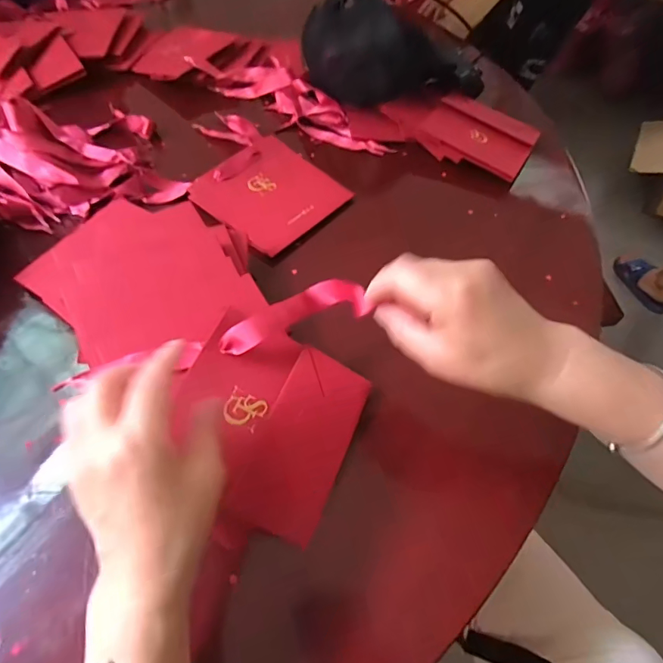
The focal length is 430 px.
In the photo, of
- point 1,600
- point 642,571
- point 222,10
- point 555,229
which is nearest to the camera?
point 1,600

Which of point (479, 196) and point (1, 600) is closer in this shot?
point (1, 600)

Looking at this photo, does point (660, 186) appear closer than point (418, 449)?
No

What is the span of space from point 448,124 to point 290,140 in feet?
0.73

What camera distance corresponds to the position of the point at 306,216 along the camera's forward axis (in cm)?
49.7

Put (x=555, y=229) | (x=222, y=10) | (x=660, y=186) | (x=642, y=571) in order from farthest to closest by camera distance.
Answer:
(x=660, y=186) > (x=222, y=10) > (x=642, y=571) > (x=555, y=229)

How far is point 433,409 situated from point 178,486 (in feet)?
0.77

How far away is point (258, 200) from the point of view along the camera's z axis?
1.651 feet

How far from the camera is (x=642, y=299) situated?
167.6cm

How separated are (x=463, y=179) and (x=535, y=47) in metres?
1.40

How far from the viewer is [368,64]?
0.57m

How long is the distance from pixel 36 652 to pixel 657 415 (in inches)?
16.14

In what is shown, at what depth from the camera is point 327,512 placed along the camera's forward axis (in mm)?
369

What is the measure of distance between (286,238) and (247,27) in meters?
1.05

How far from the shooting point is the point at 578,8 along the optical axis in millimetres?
1429

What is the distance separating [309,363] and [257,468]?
0.09 meters

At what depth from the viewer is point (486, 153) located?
560mm

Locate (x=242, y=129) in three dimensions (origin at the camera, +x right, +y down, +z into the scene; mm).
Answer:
(-123, -281, 599)

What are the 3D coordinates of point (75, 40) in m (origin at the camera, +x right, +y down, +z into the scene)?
(-0.399, -0.453, 0.672)

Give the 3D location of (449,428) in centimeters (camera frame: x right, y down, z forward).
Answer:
(10.4, 8.6, 38.0)

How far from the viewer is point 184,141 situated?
59.8 centimetres

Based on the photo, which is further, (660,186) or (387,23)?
(660,186)

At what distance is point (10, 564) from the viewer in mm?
301
